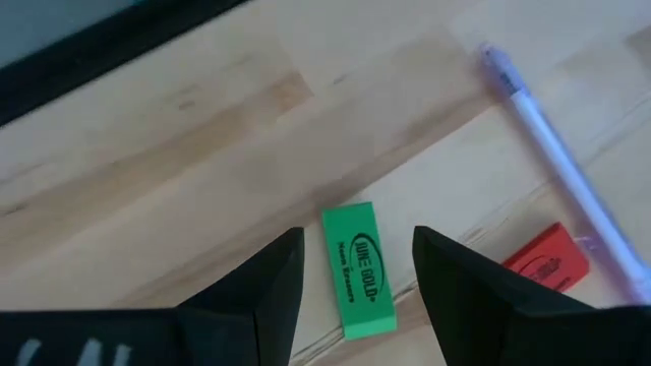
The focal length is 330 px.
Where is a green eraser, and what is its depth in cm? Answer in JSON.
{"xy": [364, 298], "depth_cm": 12.2}
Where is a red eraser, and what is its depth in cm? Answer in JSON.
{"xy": [550, 260], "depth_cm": 13.3}
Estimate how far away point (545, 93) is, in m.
0.147
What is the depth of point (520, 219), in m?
0.137
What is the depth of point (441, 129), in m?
0.139
